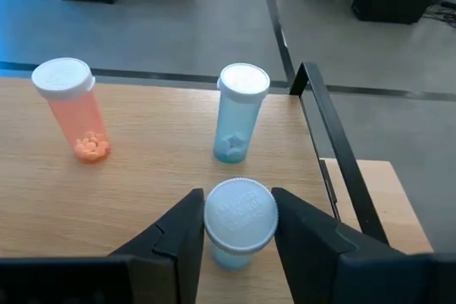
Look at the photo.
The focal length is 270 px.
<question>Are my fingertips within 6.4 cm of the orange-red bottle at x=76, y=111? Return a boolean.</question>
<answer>false</answer>
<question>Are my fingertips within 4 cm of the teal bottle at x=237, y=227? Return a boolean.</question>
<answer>true</answer>
